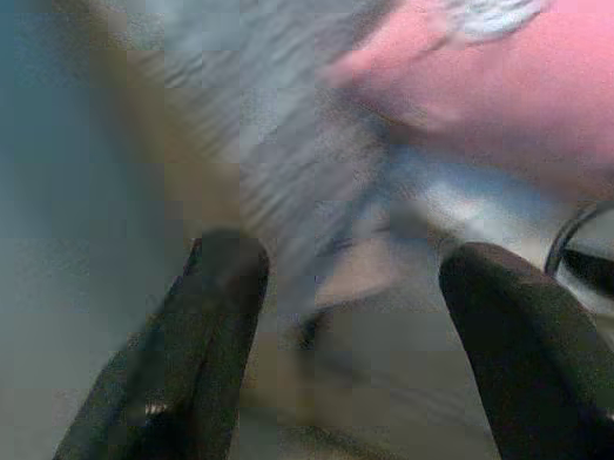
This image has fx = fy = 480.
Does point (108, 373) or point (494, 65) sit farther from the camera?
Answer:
point (494, 65)
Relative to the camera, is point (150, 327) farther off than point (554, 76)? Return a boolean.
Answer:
false
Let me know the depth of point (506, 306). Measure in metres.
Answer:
about 0.077 metres
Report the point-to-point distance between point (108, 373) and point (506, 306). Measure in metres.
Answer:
about 0.060 metres
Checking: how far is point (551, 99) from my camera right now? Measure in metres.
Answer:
about 0.276 metres
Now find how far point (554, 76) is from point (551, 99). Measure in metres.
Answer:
about 0.013 metres
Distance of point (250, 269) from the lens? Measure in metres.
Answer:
about 0.092 metres
